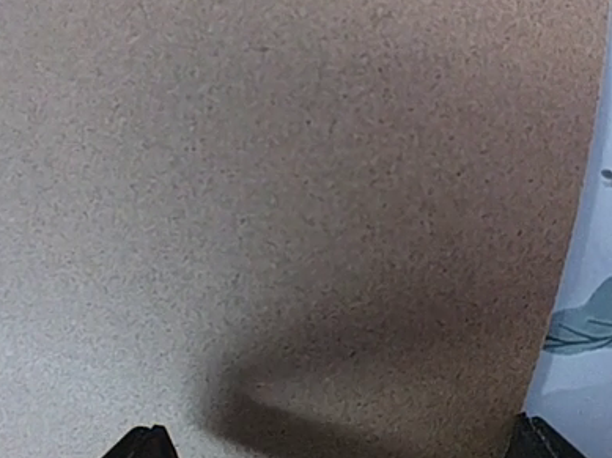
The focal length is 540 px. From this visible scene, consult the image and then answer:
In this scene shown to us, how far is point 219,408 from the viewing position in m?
0.11

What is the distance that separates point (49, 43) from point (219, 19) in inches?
1.70

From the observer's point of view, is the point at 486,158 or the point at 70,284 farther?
the point at 70,284

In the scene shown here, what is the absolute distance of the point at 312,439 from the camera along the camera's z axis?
0.10 meters

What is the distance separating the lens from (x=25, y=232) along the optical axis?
113mm

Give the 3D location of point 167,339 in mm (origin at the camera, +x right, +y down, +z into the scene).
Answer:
(-28, 23, 107)

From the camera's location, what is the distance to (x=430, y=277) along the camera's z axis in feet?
0.31

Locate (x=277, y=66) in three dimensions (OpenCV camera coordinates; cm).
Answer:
(-0.5, -3.0, 9.6)

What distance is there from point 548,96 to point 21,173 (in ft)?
0.37

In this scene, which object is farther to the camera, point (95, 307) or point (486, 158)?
point (95, 307)

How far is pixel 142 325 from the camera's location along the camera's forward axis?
0.11m

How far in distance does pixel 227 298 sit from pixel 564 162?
67mm

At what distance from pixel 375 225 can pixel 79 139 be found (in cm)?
6.5

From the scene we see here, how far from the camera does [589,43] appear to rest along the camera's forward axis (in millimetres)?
83

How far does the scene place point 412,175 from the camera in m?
0.09

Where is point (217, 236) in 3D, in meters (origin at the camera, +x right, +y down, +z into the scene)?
(-0.017, 0.002, 0.102)

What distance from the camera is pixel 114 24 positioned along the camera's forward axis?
10.3 cm

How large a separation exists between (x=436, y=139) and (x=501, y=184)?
14mm

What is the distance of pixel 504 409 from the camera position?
0.10m

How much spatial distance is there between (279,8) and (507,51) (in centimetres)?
4.3
